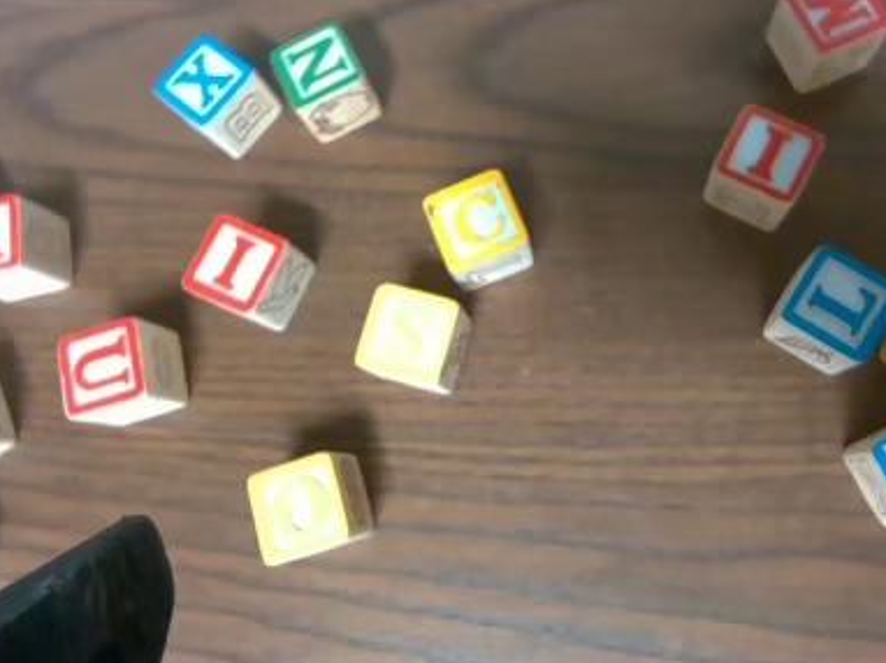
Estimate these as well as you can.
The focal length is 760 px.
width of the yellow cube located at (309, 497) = 3.7 cm
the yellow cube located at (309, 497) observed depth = 24.6 cm
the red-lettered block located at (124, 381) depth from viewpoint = 26.2 cm
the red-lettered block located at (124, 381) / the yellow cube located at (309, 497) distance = 8.0 cm
